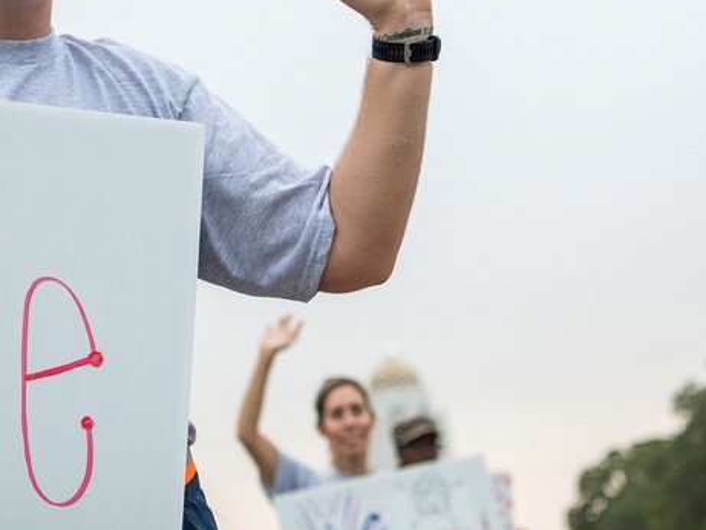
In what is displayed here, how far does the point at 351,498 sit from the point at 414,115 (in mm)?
4854

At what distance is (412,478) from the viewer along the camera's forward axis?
23.5 feet

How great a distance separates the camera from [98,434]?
2117 mm

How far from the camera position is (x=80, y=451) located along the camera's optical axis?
83.1 inches

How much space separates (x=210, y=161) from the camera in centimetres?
240

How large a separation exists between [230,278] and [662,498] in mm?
80050

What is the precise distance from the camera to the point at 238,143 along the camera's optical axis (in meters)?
2.42

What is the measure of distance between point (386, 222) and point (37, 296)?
1.57 ft

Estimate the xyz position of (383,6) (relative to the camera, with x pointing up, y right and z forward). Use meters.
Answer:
(0.36, 0.04, 2.37)

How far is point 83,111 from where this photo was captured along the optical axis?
2208 mm

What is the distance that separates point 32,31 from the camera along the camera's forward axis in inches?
96.7

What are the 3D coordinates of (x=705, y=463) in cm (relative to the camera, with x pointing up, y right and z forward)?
(-859, 1526, 7560)

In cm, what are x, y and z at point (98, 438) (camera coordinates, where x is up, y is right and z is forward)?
(-22, -32, 212)

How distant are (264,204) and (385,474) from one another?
488cm

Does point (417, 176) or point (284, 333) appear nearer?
point (417, 176)

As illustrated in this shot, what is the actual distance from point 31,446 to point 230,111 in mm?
651

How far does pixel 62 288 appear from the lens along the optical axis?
2.16 m

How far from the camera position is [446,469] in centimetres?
732

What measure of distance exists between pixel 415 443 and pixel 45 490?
5.28m
